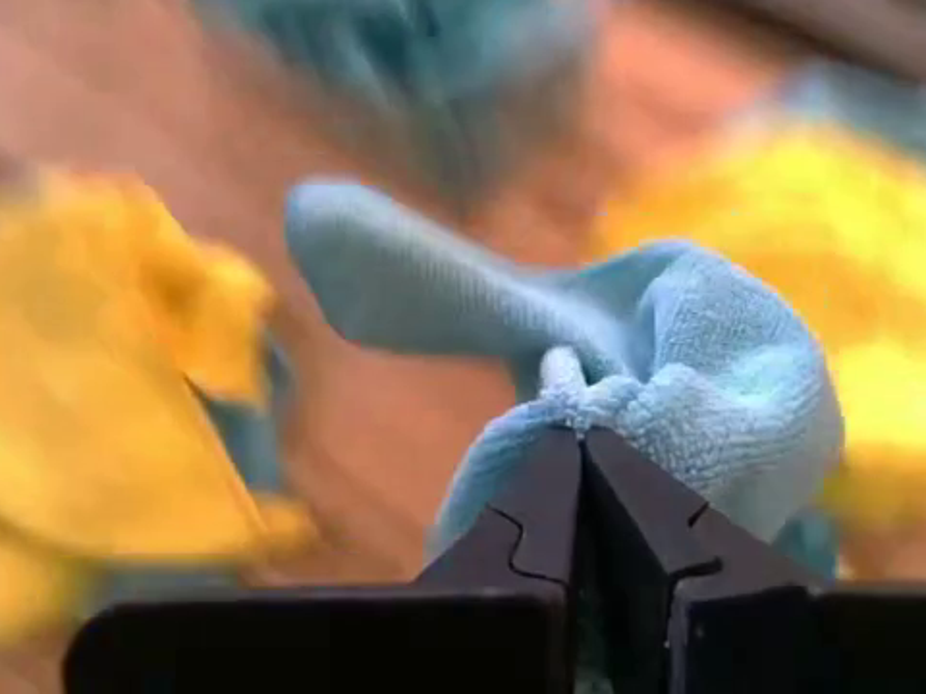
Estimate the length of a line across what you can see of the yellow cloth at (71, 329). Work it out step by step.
Real size ≈ 17.3 cm
Edge pixels: (26, 197), (149, 560)
Size in pixels = √((149 - 26)² + (560 - 197)²) = 383 px
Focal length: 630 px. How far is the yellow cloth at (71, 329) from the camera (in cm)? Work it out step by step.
Distance = focal length × real size / size in pixels = 630 × 17.3 / 383 = 28.5 cm
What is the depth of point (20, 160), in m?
0.371
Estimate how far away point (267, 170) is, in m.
0.369
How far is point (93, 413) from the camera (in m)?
0.270
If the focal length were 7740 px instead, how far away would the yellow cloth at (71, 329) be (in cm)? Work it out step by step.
Distance = focal length × real size / size in pixels = 7740 × 17.3 / 383 = 349.6 cm
